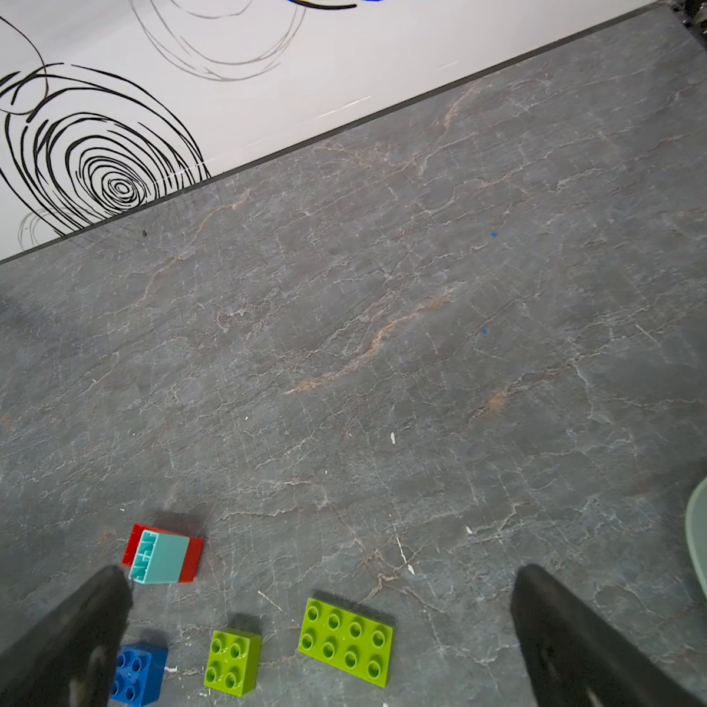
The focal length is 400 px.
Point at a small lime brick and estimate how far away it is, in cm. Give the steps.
Pixel: (234, 654)
Edges: (209, 658), (257, 667)
Size in the image = √((257 − 209)² + (667 − 658)²) = 49 px
Real size ≈ 3.6 cm
Distance from the camera = focal length × real size / size in the image = 400 × 3.6 / 49 = 29.4 cm
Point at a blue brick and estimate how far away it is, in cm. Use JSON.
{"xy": [139, 668], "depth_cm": 29.9}
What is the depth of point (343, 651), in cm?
26.8
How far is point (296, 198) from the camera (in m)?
0.489
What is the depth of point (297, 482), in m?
0.339
